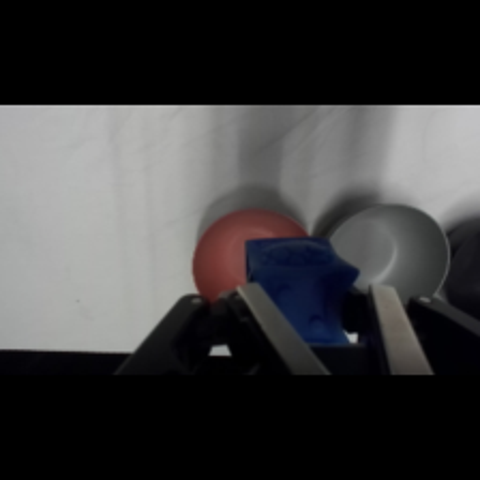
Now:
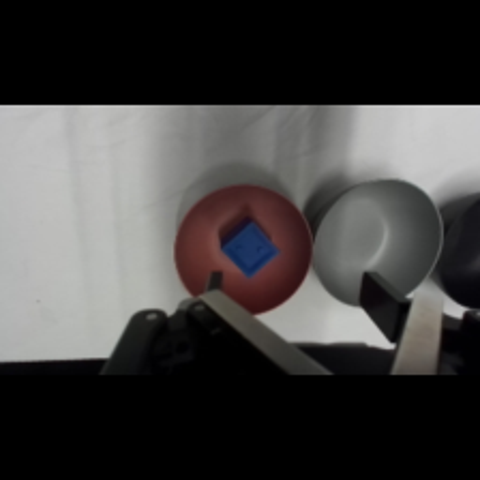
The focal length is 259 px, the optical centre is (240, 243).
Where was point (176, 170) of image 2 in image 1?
[197, 192]
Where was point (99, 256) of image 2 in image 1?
[129, 265]
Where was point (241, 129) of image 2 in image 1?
[255, 156]
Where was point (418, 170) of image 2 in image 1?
[429, 192]
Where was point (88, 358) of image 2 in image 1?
[119, 352]
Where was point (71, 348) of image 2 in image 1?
[105, 342]
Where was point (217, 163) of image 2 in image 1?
[233, 186]
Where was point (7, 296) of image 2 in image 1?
[54, 297]
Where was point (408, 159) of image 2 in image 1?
[418, 182]
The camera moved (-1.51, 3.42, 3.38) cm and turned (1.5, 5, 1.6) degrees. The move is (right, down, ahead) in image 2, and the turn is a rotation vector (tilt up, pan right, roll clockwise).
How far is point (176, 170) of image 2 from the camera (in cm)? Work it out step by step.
In image 1: (197, 192)
Lens distortion: small
Corrected for the turn = (197, 192) rotated by (-1.5, -5, -1.6) degrees = (172, 200)
Shift in y = 200 − 170 = 30 px
Pixels from centre = 200 − 243 = -43 px
Depth = (focal length × move down − pixels from centre × move ahead) ÷ shift = (259 × 3.42 − (-43) × 3.38) ÷ 30 = (885.78 − (-145.34)) ÷ 30 = 1031.12 ÷ 30 = 34.4 cm
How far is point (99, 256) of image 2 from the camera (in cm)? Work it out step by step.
In image 1: (129, 265)
Lens distortion: small
Corrected for the turn = (129, 265) rotated by (-1.5, -5, -1.6) degrees = (102, 277)
Shift in y = 277 − 256 = 21 px
Pixels from centre = 277 − 243 = 34 px
Depth = (focal length × move down − pixels from centre × move ahead) ÷ shift = (259 × 3.42 − 34 × 3.38) ÷ 21 = (885.78 − 114.92) ÷ 21 = 770.86 ÷ 21 = 36.7 cm
